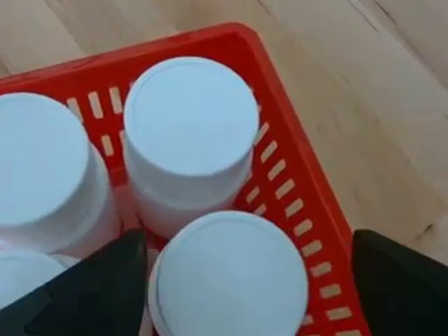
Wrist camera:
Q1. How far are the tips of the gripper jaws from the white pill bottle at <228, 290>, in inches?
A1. 0.5

